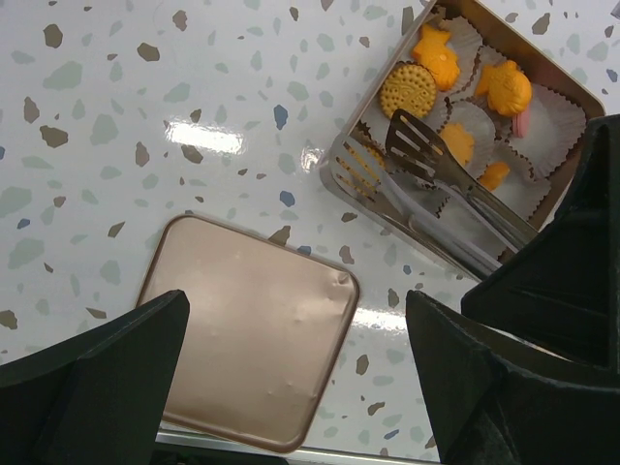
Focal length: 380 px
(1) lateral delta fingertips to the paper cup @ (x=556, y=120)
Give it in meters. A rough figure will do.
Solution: right 0.23m
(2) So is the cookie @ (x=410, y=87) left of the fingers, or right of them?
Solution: right
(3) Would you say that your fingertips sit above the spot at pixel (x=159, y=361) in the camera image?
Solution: yes
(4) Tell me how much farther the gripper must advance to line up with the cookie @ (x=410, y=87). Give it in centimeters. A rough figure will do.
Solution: about 23cm
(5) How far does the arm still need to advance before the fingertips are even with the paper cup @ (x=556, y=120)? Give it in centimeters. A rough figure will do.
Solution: about 23cm
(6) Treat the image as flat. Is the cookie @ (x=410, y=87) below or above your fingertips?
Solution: above
